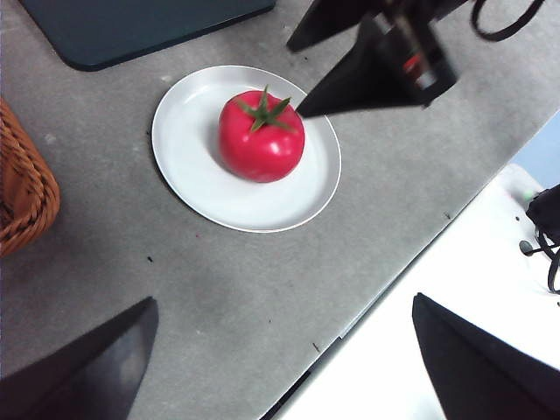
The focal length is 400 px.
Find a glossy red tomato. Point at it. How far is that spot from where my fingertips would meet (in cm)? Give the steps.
Where the fingertips would meet: pixel (289, 305), depth ≈ 12.3 cm
Glossy red tomato: pixel (261, 137), depth ≈ 33.9 cm
Forward = object depth - fingertip depth = 33.9 - 12.3 = 21.6 cm
Right of the fingertips ≈ -2.3 cm
Down from the fingertips ≈ -9.2 cm
Straight-line distance = √(forward² + right² + down²) = √(21.6² + (-2.3)² + (-9.2)²) = 23.6 cm
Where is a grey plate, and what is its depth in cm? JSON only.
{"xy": [201, 188], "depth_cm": 36.2}
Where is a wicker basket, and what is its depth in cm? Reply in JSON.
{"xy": [22, 188], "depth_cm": 27.1}
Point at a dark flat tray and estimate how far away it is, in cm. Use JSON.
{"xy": [131, 26], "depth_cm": 40.4}
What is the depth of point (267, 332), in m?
0.333
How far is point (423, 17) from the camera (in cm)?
20.2
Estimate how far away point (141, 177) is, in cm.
35.1
